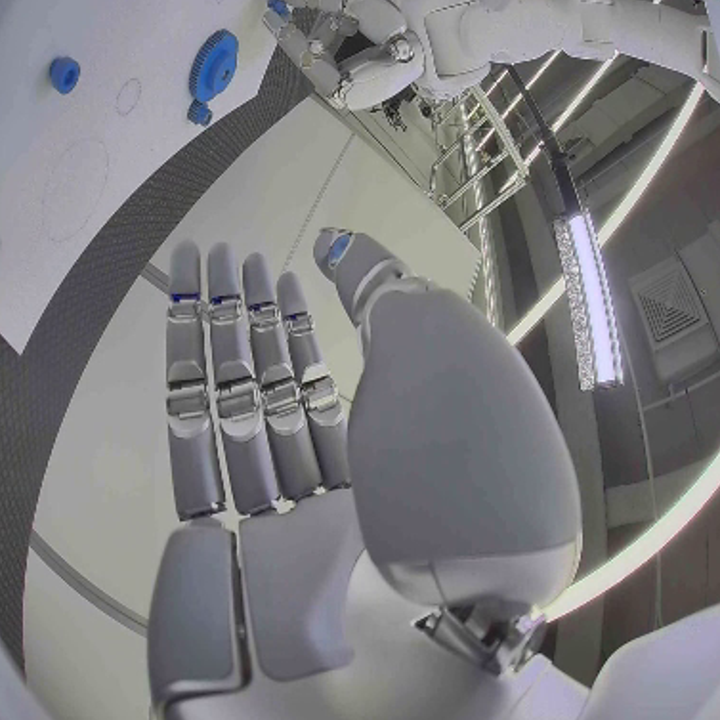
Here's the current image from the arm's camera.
Checking: how far is the spot at pixel (365, 142) from my camera right now? 1015 mm
Depth comparison between the spot at pixel (193, 130) and the spot at pixel (421, 224): which is farther? The spot at pixel (421, 224)
Please tell me the depth of the spot at pixel (522, 275) as seen from the camera. 2247 mm
Estimate, in the real 3D scene, the distance from the spot at pixel (522, 275) to the spot at pixel (310, 233). 2244 mm
Camera-to-spot at pixel (510, 275) range? 2379 mm
